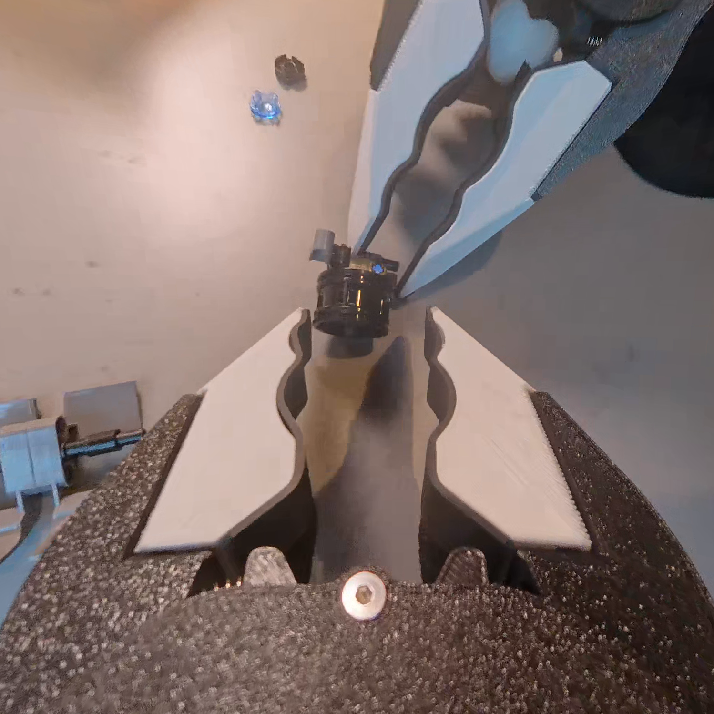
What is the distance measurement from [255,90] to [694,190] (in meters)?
0.260

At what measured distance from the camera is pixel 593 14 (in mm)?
114

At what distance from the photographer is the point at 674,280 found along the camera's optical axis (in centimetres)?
20.3

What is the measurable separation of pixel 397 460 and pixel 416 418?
0.019 meters

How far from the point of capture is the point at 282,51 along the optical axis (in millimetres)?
214

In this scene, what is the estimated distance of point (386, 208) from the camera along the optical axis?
0.151m

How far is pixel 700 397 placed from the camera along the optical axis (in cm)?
18.2

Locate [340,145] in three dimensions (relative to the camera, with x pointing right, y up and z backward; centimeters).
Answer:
(-0.8, 11.1, -20.0)

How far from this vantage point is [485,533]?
0.213 ft

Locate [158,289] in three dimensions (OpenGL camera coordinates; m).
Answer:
(-0.082, 0.028, -0.164)

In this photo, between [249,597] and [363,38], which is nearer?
[249,597]

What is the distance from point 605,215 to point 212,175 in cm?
21.1

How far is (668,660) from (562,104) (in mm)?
148

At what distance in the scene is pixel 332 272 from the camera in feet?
0.473

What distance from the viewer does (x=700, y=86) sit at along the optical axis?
202mm

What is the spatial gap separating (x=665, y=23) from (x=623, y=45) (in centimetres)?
1.2

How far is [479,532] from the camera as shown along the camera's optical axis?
0.066 m

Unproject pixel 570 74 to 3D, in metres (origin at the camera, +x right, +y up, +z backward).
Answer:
(0.070, 0.092, -0.121)

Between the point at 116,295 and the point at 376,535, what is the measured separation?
14.1 cm

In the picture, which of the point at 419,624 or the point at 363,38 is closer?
the point at 419,624
